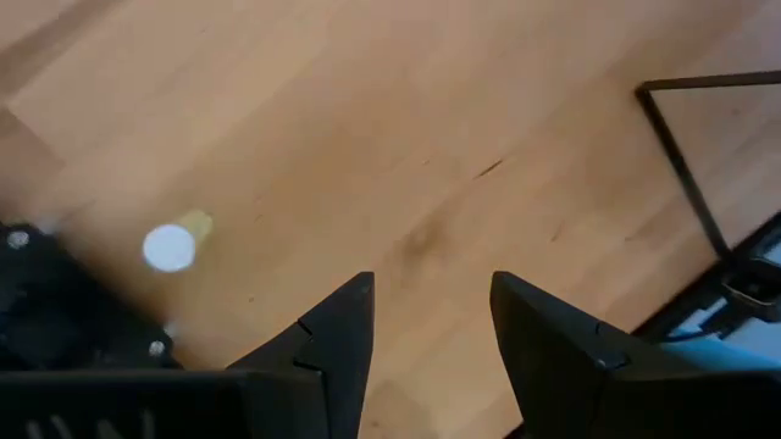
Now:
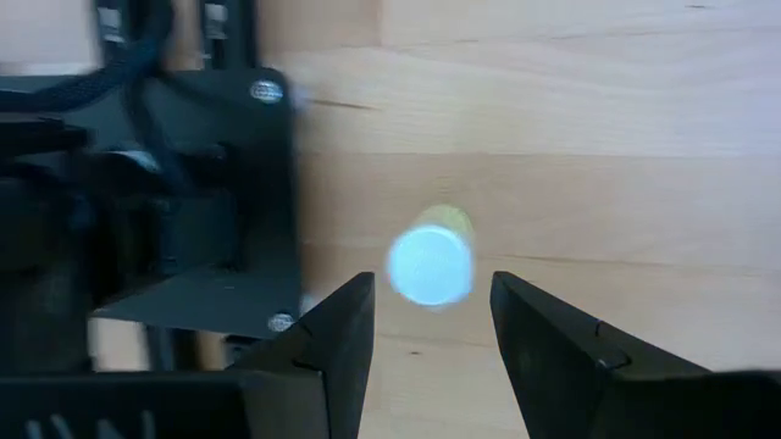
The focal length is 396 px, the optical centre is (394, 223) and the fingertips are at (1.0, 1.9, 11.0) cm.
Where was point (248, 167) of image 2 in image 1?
[55, 291]
